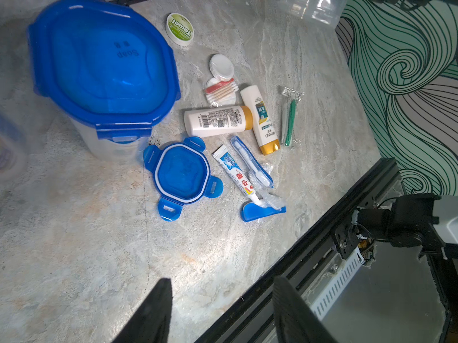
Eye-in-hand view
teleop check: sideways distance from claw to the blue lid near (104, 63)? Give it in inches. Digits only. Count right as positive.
-3.0
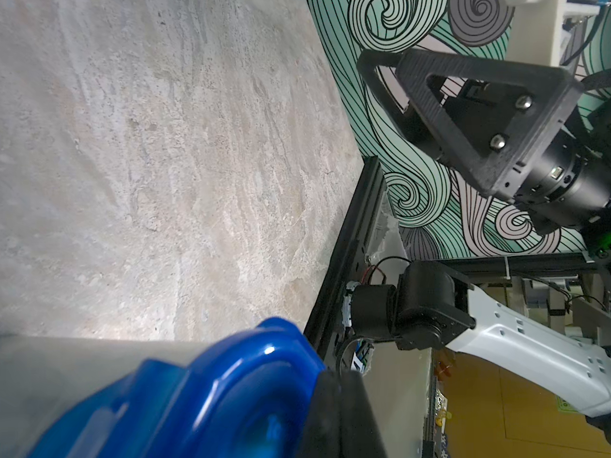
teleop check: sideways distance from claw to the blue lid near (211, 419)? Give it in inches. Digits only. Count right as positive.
-1.1
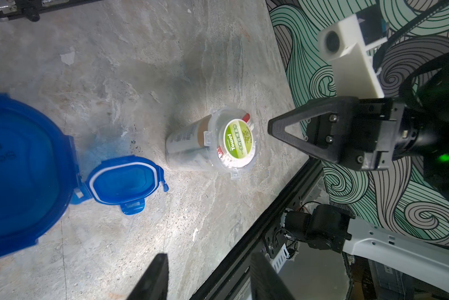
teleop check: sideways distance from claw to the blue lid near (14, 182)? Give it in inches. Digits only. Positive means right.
-4.4
